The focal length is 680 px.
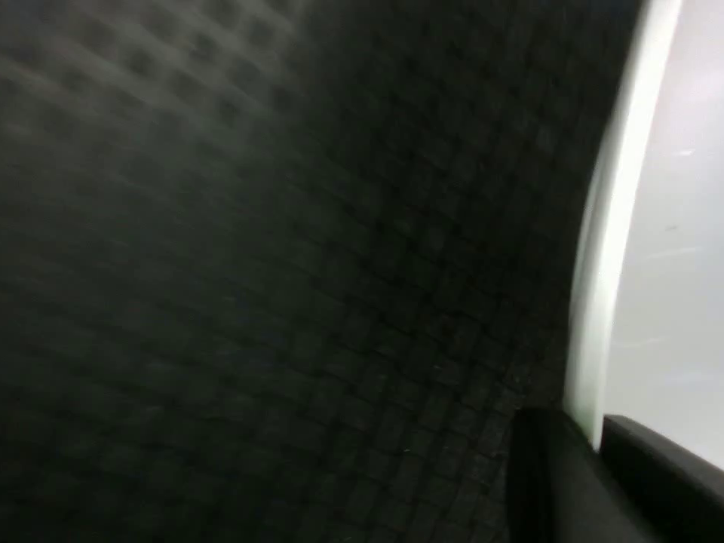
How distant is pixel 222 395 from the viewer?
0.531ft

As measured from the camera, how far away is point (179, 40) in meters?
0.151

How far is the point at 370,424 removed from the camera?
0.590 feet

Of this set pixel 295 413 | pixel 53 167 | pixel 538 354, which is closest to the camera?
pixel 53 167

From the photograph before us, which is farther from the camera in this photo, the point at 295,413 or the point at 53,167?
the point at 295,413

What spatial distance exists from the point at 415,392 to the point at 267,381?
4.2 centimetres

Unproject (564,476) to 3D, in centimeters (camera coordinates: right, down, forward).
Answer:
(2.5, 2.5, 8.5)

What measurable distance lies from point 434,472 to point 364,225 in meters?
0.072

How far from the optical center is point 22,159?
0.455 ft

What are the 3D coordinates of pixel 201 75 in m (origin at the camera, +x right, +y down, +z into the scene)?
(-0.036, -0.044, 0.154)

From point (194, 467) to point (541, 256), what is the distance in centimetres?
11.2

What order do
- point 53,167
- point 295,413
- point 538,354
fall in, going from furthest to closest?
point 538,354 → point 295,413 → point 53,167

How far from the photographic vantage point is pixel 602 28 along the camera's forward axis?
0.203 meters

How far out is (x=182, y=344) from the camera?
0.513ft

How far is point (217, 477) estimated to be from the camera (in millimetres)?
163

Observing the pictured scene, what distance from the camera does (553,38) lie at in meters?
0.195

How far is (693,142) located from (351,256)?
106 mm

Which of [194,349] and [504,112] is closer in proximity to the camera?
[194,349]

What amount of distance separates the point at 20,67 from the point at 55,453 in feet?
0.270

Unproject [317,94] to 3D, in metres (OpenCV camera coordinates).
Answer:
(-0.011, -0.043, 0.166)

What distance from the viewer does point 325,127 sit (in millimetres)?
168

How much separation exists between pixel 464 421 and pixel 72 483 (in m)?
0.103

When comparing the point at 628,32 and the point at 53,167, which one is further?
the point at 628,32
